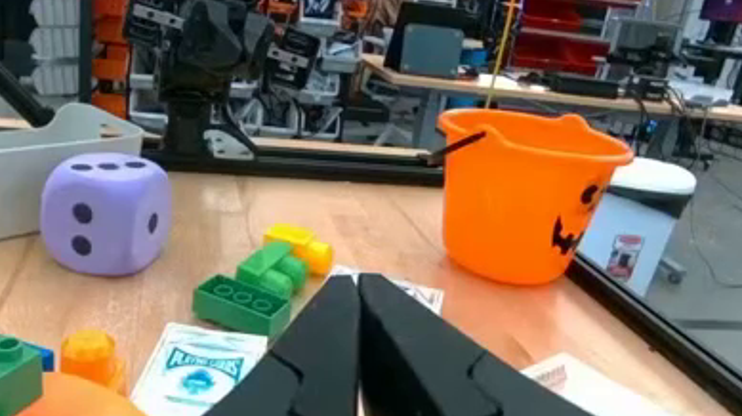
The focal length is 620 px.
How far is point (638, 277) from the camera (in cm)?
211.9
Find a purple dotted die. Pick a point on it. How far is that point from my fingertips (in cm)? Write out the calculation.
Where the fingertips would meet: at (352, 297), depth ≈ 10.9 cm
Purple dotted die: at (105, 201), depth ≈ 46.2 cm
Forward = object depth - fingertip depth = 46.2 - 10.9 = 35.3 cm
Right of the fingertips ≈ -15.0 cm
Down from the fingertips ≈ -1.2 cm
Straight-line distance = √(forward² + right² + down²) = √(35.3² + (-15.0)² + (-1.2)²) = 38.4 cm
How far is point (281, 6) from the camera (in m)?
2.25
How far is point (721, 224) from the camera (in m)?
3.54
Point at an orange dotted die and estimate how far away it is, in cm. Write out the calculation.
Pixel: (88, 348)
Edges: (64, 345), (121, 365)
Size in the image = √((121 - 64)² + (365 - 345)²) = 60 px
True size ≈ 3.1 cm
Distance from the camera = focal length · true size / size in the image = 620 · 3.1 / 60 = 32.0 cm
